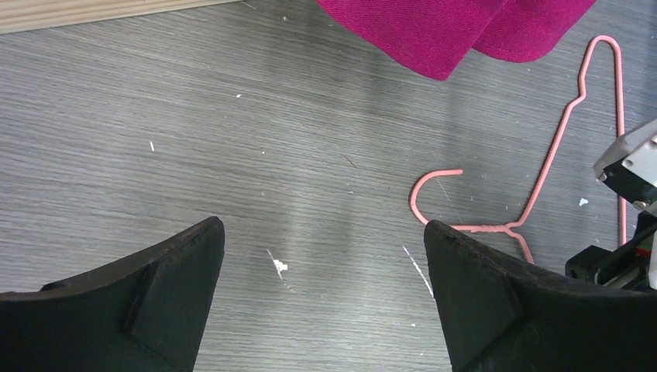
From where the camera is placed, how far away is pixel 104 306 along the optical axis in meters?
0.07

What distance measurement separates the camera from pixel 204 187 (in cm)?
23.3

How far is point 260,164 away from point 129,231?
0.10m

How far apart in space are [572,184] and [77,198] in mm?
396

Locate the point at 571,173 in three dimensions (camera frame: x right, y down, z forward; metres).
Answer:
(0.223, -0.013, 0.304)

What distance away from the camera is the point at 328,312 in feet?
0.79

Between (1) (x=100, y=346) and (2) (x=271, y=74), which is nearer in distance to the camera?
(1) (x=100, y=346)

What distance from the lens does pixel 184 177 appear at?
0.23 m

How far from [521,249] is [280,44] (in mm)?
261

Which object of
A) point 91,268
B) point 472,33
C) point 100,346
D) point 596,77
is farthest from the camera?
point 596,77

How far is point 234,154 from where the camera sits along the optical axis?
0.24 meters

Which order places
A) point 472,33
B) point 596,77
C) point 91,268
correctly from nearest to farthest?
point 472,33 < point 91,268 < point 596,77

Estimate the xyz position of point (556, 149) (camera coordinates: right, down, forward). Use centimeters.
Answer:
(20.8, -3.5, 30.1)

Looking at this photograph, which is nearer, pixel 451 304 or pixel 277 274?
pixel 451 304

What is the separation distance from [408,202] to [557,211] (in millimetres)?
145

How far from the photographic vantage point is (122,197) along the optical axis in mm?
221

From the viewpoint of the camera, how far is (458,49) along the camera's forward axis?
0.12m

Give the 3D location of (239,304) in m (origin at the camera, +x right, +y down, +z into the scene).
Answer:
(-0.061, 0.080, 0.230)

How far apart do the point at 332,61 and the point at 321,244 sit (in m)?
0.14

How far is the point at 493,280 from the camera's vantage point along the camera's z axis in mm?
85

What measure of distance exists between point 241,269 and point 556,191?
27.9 cm

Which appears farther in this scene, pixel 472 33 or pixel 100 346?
pixel 472 33

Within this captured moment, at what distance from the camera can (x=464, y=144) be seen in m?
0.28
